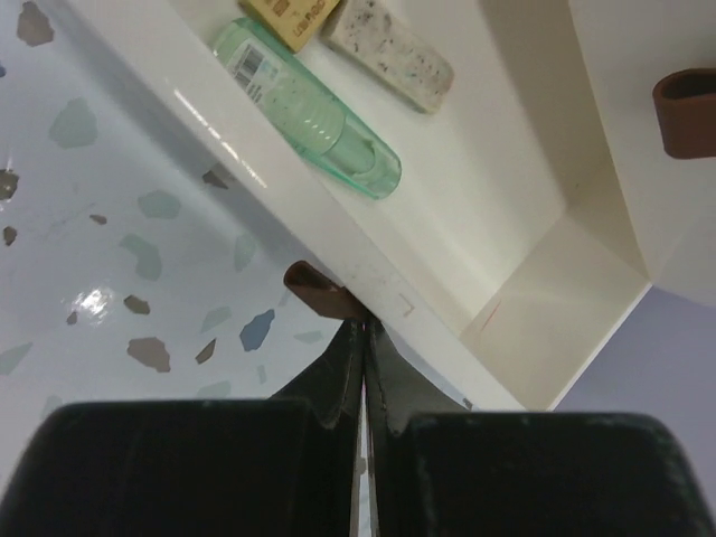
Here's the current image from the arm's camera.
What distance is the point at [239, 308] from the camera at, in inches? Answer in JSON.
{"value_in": 7.5}
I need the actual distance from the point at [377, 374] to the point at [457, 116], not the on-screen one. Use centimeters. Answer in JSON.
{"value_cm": 15.9}
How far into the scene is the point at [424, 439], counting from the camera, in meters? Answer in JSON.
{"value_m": 0.032}
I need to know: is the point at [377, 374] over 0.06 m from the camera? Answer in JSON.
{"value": true}
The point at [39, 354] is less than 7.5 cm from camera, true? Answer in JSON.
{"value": false}
